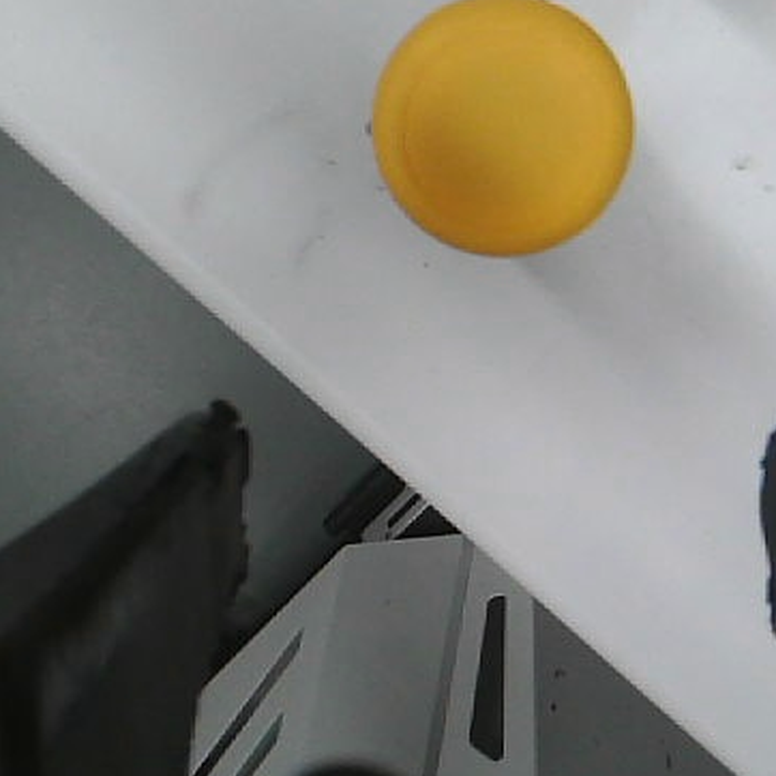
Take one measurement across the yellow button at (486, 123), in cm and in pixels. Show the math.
Actual size: about 3.7 cm
Endpoints: (374, 123), (631, 123)
Size in pixels = 631 - 374 = 257 px
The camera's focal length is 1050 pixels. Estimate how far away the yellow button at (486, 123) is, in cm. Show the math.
Depth = focal length * actual size / size in pixels = 1050 * 3.7 / 257 = 15.1 cm
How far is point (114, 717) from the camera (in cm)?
8.5
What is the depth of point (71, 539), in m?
0.085
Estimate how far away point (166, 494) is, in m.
0.096
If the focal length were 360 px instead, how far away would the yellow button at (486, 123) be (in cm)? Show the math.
Depth = focal length * actual size / size in pixels = 360 * 3.7 / 257 = 5.2 cm
